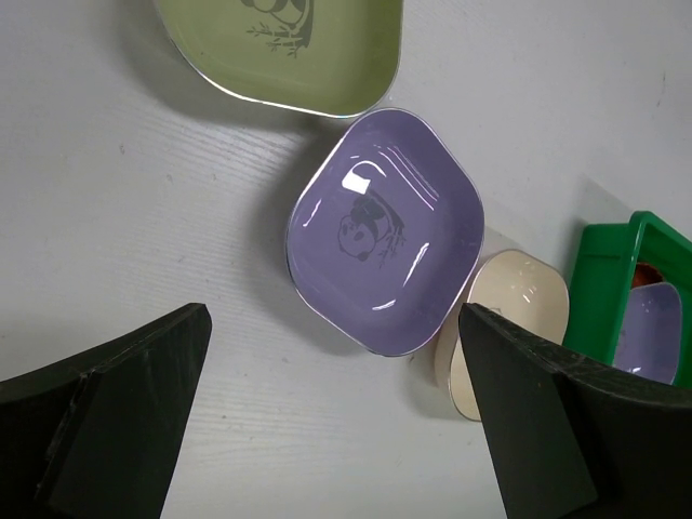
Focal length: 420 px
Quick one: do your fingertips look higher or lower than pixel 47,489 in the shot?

higher

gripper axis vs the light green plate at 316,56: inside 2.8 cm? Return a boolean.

true

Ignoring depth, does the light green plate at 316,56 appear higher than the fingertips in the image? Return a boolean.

true

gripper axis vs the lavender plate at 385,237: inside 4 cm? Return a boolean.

false

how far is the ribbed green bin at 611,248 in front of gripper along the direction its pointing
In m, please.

0.195 m

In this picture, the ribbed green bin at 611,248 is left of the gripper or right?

right

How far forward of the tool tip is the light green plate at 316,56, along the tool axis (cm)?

18.8 cm

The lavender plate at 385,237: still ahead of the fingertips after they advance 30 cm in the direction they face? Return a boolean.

false

